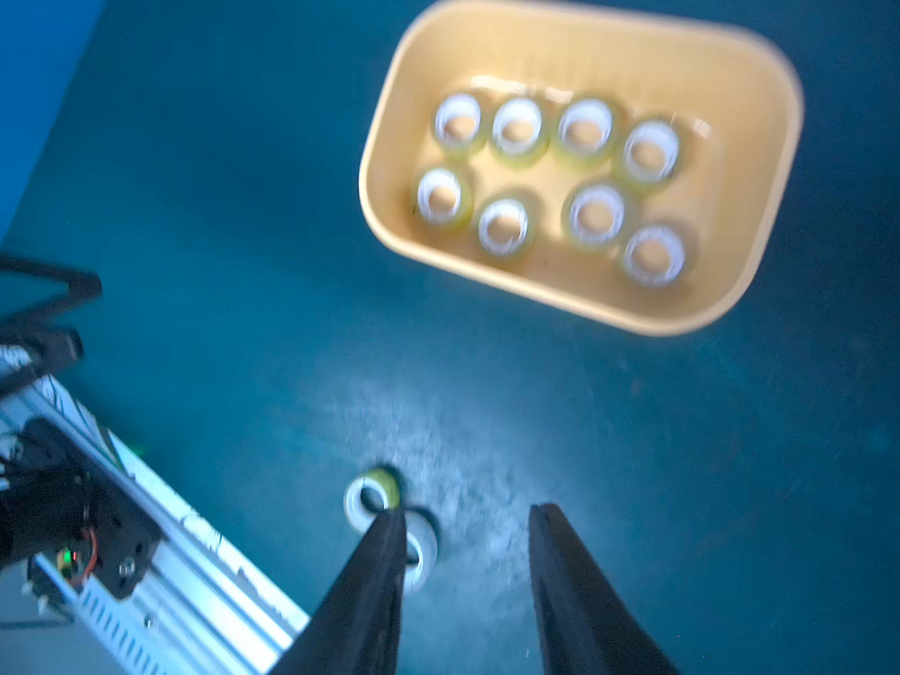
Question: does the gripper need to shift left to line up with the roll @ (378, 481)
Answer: yes

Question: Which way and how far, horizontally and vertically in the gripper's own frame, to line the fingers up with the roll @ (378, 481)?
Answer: Shift 2.5 inches left and 5.8 inches down.

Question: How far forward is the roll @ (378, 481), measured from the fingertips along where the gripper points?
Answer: Still 6.0 inches.

